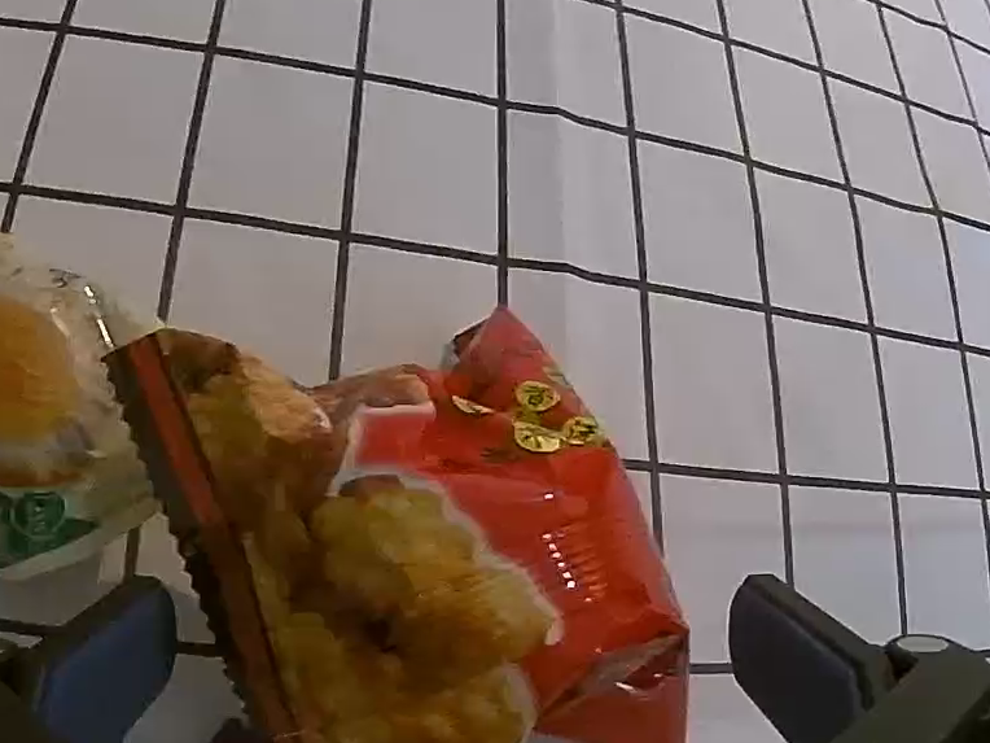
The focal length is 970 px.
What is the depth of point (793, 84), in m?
0.28
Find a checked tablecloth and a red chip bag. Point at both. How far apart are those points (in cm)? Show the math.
Checked tablecloth: at (465, 13), depth ≈ 24.7 cm
Red chip bag: at (543, 532), depth ≈ 13.5 cm
Gap in the image plane ≈ 11.6 cm
Depth gap = 24.7 - 13.5 = 11.2 cm
Distance = √(gap in the image plane² + depth gap²) = √(11.6² + 11.2²) = 16.1 cm
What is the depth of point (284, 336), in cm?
19.9
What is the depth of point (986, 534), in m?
0.24
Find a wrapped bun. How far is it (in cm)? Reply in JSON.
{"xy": [12, 402], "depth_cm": 14.6}
